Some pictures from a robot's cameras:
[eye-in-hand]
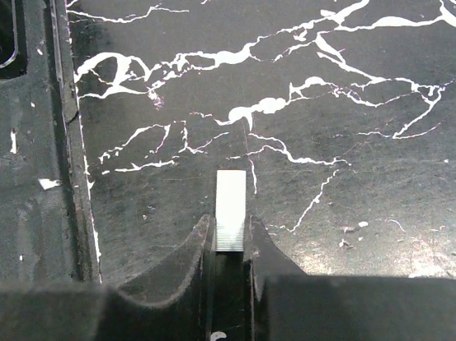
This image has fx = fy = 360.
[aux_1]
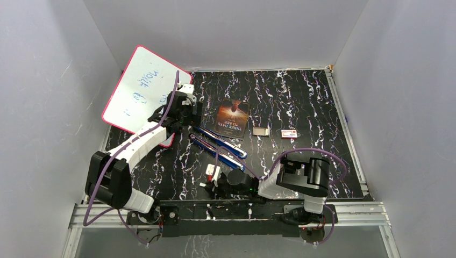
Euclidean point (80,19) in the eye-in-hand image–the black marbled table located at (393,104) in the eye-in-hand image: 16.8 cm
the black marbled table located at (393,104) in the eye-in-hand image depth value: 17.2 cm
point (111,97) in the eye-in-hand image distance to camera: 17.8 cm
